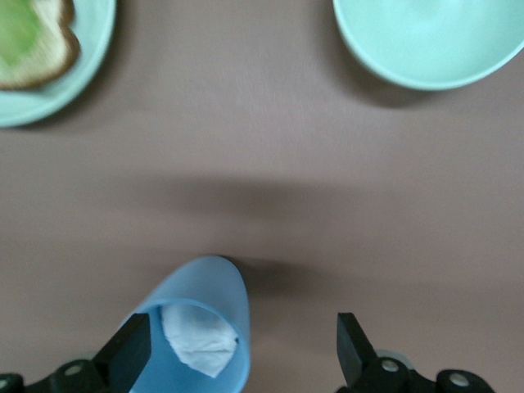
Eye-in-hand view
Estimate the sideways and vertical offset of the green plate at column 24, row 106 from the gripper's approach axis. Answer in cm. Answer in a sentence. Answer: In the gripper's own frame, pointing the fingers straight at the green plate at column 24, row 106 calls for a shift of 17.8 cm to the left and 12.8 cm up.
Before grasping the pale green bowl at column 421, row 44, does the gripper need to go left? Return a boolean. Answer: false
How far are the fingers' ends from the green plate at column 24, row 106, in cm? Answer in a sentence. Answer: The Euclidean distance from the gripper fingertips to the green plate at column 24, row 106 is 23.8 cm.
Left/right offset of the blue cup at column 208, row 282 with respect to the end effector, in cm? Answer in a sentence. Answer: The left/right displacement of the blue cup at column 208, row 282 relative to the tool tip is 2.7 cm to the left.
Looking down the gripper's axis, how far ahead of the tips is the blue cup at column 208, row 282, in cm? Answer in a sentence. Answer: Along the tool axis, the blue cup at column 208, row 282 sits beyond the tool tip by 4.6 cm.
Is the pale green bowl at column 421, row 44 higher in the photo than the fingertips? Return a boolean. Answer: True.
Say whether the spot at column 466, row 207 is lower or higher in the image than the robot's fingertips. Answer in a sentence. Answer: The spot at column 466, row 207 is higher in the image.
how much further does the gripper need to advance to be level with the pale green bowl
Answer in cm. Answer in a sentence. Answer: Only counting the approach direction, the pale green bowl is forward of the fingertip plane by 8.7 cm.
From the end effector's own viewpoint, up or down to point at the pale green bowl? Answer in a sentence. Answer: Aiming the end effector at the pale green bowl requires, in the camera image, a move up.
